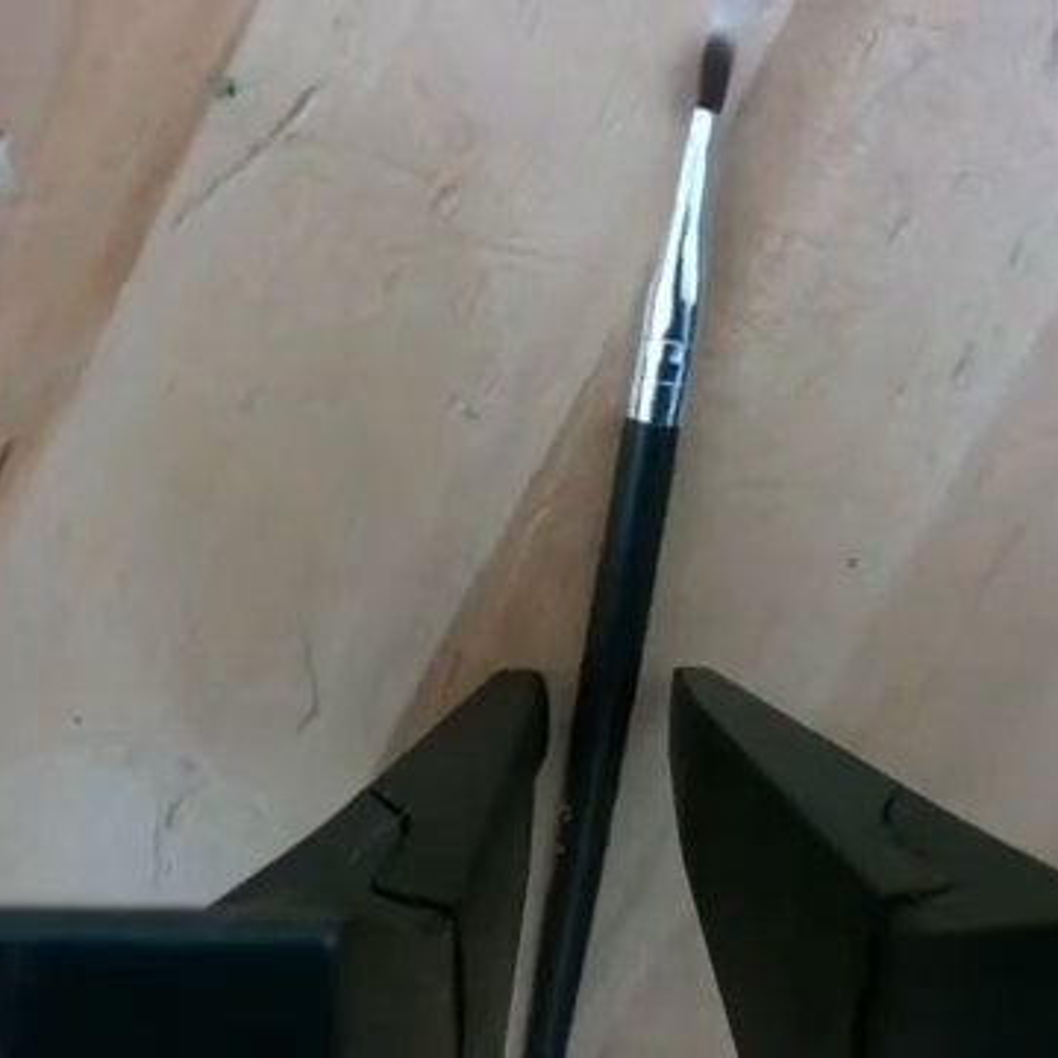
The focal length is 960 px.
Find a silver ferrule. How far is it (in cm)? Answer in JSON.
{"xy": [668, 336], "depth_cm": 9.2}
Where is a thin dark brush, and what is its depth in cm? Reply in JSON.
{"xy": [715, 69], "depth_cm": 8.5}
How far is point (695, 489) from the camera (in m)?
0.097
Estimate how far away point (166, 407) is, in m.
0.086
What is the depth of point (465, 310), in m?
0.088
